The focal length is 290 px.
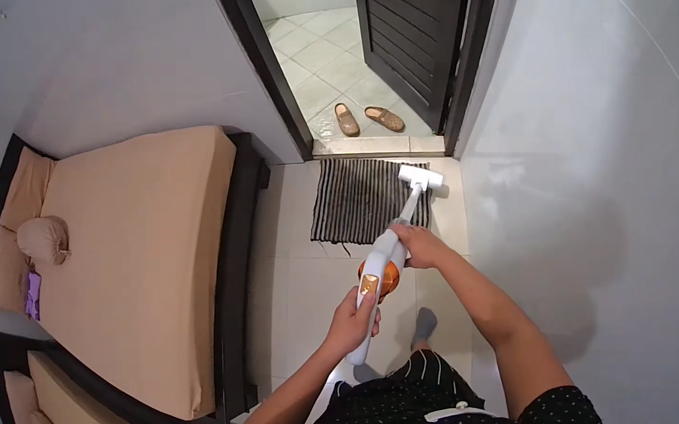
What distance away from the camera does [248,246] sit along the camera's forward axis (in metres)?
1.238

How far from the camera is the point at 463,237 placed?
120.5cm

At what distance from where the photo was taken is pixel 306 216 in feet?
4.656

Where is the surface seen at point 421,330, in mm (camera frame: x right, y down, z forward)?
(337, 512, 1137)

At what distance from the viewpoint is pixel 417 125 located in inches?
58.17

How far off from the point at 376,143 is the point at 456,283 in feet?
3.671

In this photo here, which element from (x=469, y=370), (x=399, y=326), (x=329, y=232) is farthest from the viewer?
(x=329, y=232)

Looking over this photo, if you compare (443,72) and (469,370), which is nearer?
(469,370)

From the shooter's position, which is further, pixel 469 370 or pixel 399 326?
pixel 399 326

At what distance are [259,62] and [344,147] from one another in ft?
2.316

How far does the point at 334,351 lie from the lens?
1.226 feet

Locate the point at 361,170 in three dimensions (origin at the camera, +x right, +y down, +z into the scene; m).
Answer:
(0.109, -0.212, 1.463)

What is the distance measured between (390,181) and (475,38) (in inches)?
31.75

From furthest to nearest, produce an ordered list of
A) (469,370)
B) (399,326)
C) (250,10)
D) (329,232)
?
(329,232)
(399,326)
(469,370)
(250,10)

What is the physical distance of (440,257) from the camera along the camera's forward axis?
0.491 meters

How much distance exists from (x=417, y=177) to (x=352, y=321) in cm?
101.4

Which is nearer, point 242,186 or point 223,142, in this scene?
point 223,142

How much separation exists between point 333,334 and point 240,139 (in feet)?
3.428

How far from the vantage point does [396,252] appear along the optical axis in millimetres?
524

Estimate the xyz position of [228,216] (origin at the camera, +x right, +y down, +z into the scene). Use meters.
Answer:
(-0.446, 0.022, 1.115)

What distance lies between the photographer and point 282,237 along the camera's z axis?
4.562 feet

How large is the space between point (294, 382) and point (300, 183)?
1182mm

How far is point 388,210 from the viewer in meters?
1.416
